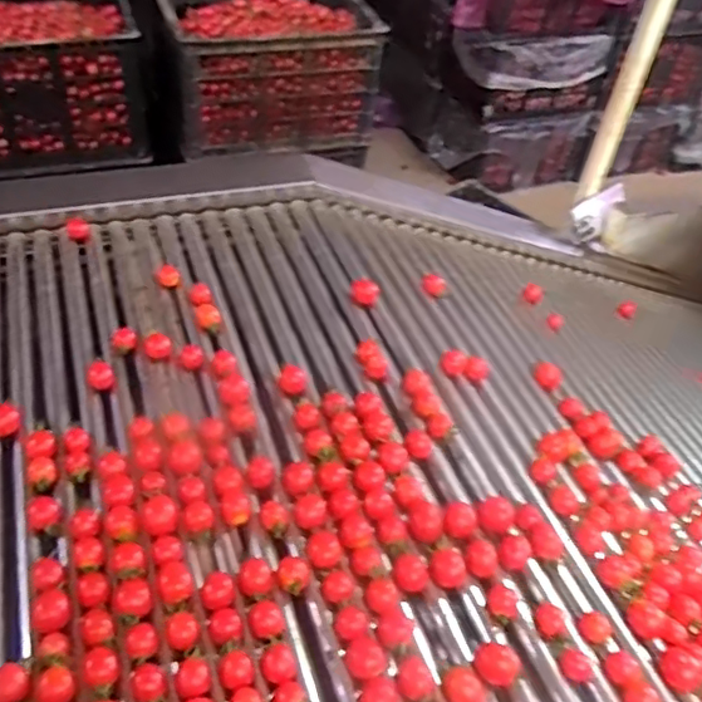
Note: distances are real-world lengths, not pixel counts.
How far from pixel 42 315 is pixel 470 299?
554 millimetres

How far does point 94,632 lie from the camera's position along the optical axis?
1.661ft

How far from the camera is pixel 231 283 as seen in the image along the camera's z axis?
839 mm

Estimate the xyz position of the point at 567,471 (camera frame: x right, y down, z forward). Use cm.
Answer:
(22.4, 12.6, 74.1)

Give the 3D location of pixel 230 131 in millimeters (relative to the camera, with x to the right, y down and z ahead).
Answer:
(-274, -495, 1572)

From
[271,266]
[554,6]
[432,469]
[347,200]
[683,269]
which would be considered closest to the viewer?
[432,469]

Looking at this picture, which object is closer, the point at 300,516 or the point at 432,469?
the point at 300,516

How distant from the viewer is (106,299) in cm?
79.6

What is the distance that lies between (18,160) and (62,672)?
1.212m

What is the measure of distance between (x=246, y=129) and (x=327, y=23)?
0.983 ft

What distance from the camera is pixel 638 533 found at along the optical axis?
706mm

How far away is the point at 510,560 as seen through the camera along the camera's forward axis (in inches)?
23.50

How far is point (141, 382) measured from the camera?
72.6 centimetres

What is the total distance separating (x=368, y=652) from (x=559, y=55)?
2211mm

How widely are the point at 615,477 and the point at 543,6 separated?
6.011 feet

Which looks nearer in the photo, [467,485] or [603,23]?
[467,485]

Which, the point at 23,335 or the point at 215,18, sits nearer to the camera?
the point at 23,335

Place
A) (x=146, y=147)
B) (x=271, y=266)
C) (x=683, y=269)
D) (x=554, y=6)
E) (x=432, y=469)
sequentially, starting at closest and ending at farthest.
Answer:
(x=432, y=469)
(x=271, y=266)
(x=683, y=269)
(x=146, y=147)
(x=554, y=6)

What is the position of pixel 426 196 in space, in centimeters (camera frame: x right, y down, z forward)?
(12.6, -26.2, 120.3)

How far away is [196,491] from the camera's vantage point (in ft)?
2.012

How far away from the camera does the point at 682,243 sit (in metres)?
1.367

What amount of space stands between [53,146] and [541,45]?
1.569 metres

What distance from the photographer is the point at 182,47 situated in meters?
1.407
